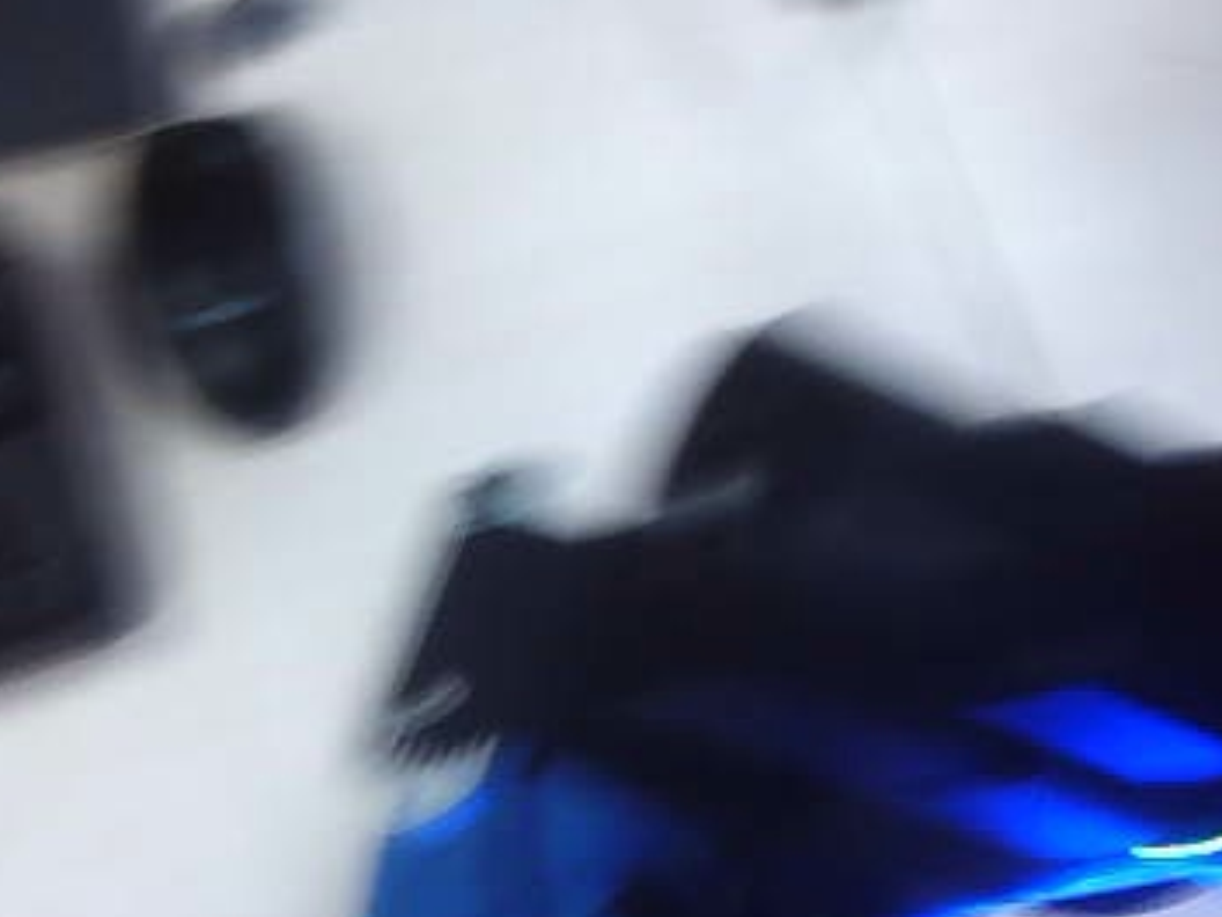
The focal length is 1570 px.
the black mouse at 220,258 breadth: 2 inches
